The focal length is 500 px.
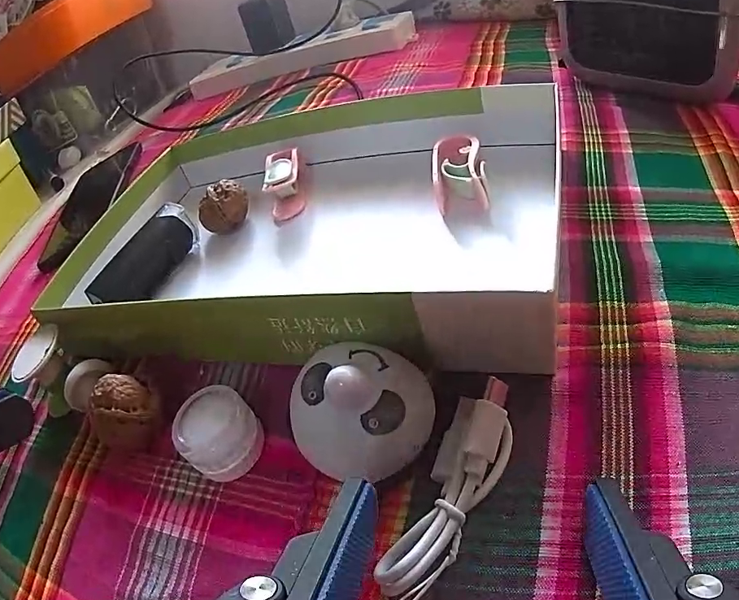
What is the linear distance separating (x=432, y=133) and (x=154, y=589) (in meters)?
0.23

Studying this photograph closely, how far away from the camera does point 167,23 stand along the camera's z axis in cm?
60.7

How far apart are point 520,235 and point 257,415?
0.12 m

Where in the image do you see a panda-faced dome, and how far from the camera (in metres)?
[362,409], 0.131 metres

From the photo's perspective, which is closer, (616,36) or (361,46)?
(616,36)

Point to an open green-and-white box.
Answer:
(234, 325)

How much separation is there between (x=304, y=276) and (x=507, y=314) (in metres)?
0.11

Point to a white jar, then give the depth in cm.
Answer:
(216, 431), 14.4 cm

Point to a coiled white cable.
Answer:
(454,495)

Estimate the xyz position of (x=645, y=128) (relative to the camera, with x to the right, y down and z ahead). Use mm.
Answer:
(145, -100, 234)

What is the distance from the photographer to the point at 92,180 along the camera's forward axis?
413 mm

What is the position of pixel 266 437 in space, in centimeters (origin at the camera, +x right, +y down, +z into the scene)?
(-3.5, 4.4, 15.9)

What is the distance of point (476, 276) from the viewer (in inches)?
7.12

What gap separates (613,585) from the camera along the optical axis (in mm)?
76

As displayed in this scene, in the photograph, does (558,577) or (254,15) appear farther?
(254,15)

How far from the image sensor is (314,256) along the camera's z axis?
22.0cm

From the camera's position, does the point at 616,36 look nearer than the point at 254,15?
Yes

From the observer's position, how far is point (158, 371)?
0.20 m

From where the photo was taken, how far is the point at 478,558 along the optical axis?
0.364 ft

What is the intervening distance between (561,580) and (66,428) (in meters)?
0.21

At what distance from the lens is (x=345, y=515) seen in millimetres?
99
